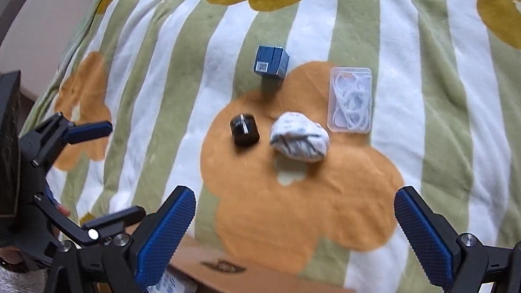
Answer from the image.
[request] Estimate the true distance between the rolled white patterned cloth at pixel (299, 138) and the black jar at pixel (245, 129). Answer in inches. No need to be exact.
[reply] ~3 in
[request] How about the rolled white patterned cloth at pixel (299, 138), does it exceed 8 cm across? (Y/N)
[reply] N
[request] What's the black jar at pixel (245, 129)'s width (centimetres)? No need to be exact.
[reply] ~4 cm
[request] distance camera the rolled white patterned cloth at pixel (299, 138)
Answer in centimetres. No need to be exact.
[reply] ~26 cm
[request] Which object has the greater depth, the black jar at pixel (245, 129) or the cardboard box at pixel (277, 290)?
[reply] the black jar
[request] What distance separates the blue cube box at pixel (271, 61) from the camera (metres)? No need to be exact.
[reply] ~0.30 m
